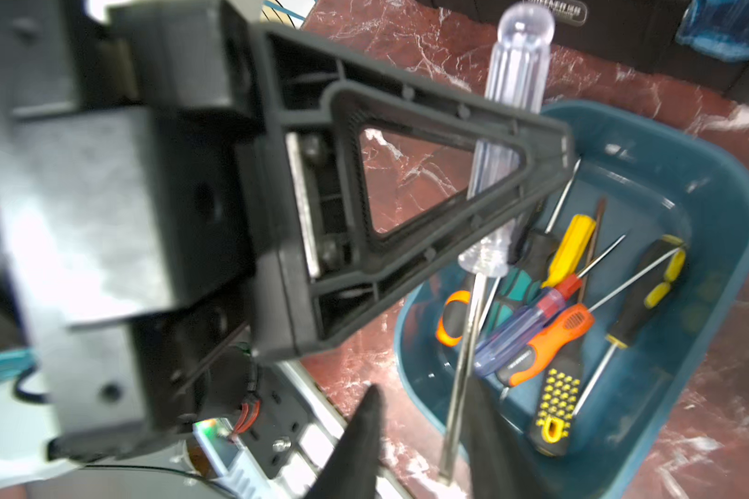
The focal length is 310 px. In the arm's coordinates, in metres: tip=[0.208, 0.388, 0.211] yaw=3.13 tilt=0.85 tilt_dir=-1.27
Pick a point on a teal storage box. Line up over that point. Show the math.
Teal storage box: at (736, 240)
Where the gripper would land: (491, 359)
Offset right in the image ≈ 0.153 m
Offset up in the image ≈ 0.067 m
Image right, in the arm's axes = (cos(yaw), sin(yaw)) = (cos(3.13), sin(3.13)) = (-1.000, 0.012)
Image up, in the arm's axes = (-sin(yaw), cos(yaw)) = (-0.012, -1.000)
Move = offset right × image right + offset up × image up = 0.153 × (-1.000, 0.012) + 0.067 × (-0.012, -1.000) = (-0.154, -0.065) m
Goal = tip + move = (0.208, 0.388) + (-0.154, -0.065) = (0.054, 0.323) m
Length of the move = √((-0.154)² + (-0.065)²) = 0.167 m
Already lined up (within 0.02 m)? 0.167 ≥ 0.02, so no
